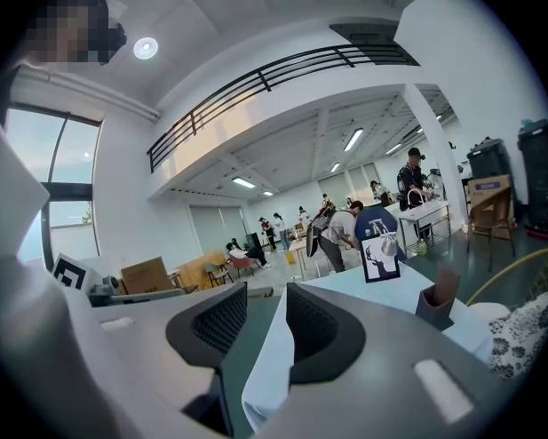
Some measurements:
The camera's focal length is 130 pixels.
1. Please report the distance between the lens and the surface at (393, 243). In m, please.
0.33 m
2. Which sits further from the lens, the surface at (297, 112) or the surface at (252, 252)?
the surface at (252, 252)
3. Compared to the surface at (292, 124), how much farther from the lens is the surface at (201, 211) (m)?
1.88 m
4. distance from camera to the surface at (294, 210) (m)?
4.49 m
